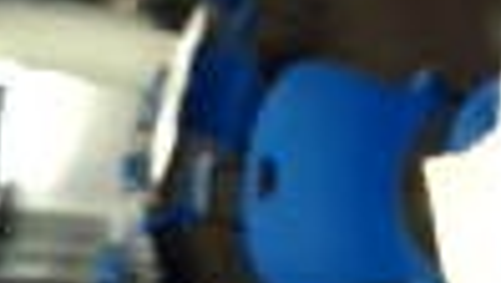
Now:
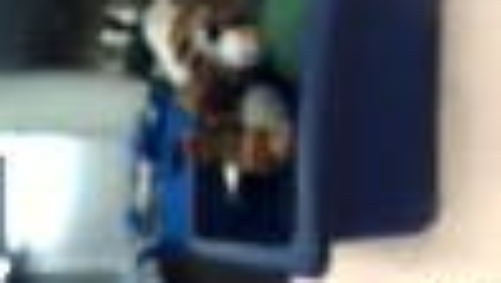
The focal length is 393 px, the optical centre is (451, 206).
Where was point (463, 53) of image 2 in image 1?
out of view
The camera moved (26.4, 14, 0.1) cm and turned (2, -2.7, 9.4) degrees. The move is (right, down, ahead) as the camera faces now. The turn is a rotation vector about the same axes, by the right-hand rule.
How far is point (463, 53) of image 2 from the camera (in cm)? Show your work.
Match in image 1: out of view, so can't triangulate
Depth ≈ 22.8 cm
